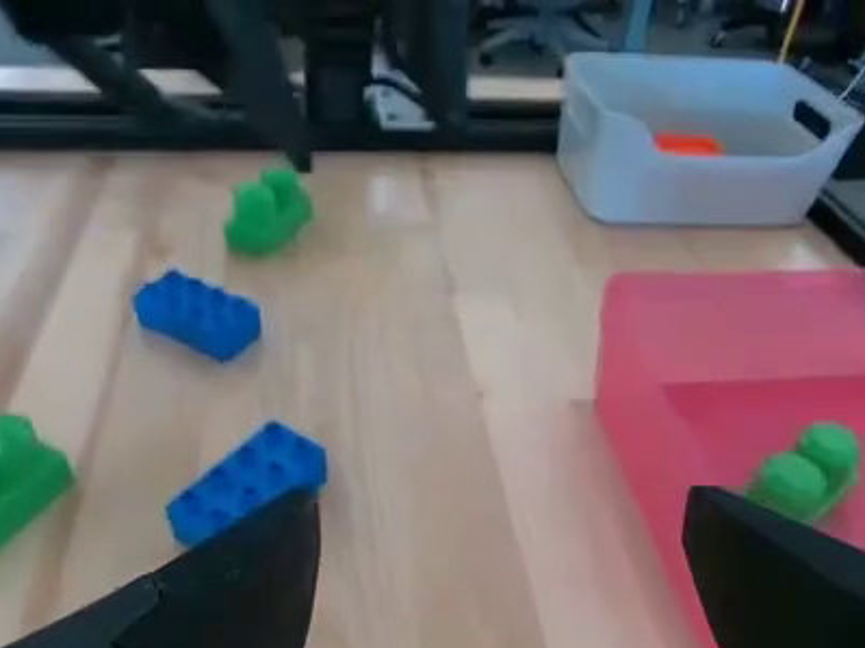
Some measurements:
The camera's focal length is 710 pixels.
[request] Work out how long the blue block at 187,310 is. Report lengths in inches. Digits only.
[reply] 2.7
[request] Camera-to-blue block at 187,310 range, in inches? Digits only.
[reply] 14.3
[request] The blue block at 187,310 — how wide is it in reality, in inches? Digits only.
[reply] 1.4
